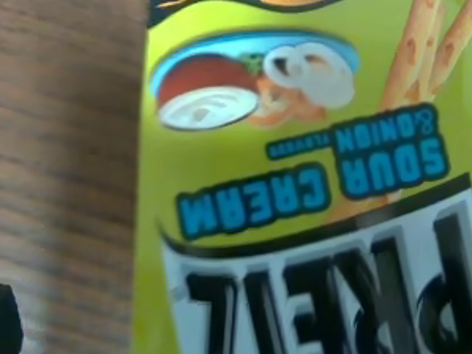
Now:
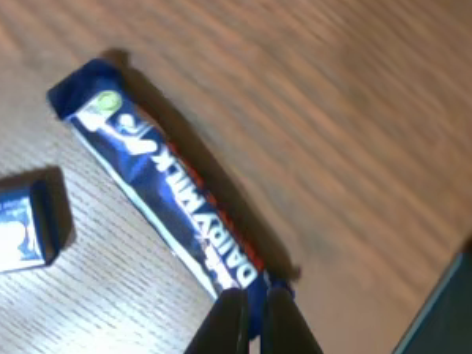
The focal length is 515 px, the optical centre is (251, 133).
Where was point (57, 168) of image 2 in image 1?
out of view
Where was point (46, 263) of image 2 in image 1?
out of view
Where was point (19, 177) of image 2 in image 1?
out of view
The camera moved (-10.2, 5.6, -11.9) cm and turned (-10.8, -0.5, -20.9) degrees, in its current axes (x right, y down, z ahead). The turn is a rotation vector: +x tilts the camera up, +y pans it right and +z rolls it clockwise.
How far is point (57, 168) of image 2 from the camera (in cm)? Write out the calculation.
Same point in image 1: out of view, so can't triangulate
Depth ≈ 25.0 cm
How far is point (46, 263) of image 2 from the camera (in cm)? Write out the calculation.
Same point in image 1: out of view, so can't triangulate
Depth ≈ 23.5 cm
